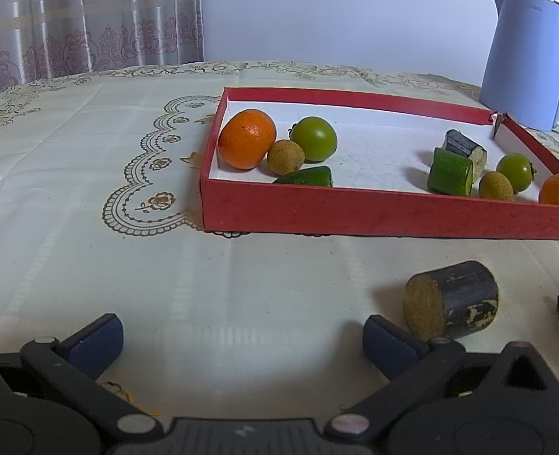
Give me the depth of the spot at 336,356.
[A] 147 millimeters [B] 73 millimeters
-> A
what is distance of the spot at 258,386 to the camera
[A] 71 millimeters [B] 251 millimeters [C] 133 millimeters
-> C
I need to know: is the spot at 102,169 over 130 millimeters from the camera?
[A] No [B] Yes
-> B
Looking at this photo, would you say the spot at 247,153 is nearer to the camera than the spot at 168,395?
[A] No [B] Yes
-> A
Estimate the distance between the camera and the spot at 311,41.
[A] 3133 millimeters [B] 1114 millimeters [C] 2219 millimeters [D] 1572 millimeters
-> B
